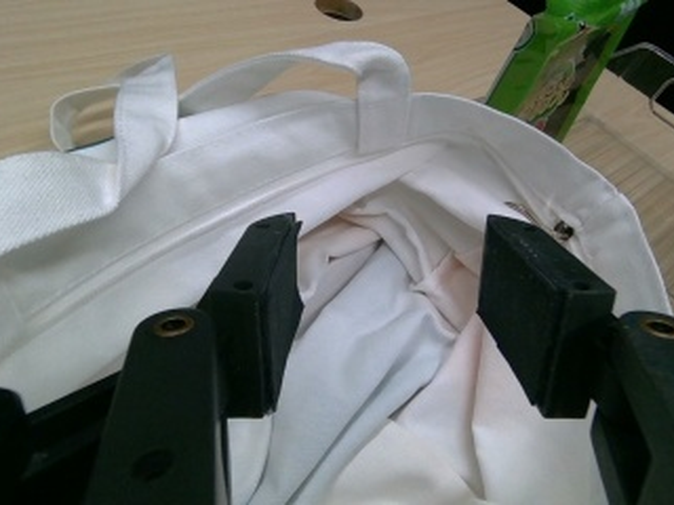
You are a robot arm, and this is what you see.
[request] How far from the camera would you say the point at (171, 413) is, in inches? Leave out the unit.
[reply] 2.3
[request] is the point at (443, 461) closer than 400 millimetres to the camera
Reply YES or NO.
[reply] YES
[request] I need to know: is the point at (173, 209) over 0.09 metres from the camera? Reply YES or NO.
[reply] YES
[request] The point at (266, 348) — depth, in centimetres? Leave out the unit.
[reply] 8.3
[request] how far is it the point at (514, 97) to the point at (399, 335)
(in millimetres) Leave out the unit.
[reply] 135
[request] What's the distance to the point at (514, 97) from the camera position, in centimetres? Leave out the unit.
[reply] 22.9
